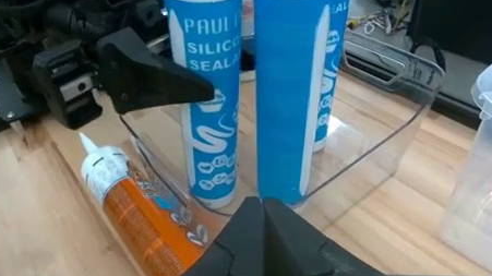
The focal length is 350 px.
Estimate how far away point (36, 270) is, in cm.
30.9
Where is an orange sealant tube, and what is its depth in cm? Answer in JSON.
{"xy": [166, 248], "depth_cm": 26.3}
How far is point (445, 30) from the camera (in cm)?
204.2
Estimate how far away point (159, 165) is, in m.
0.396
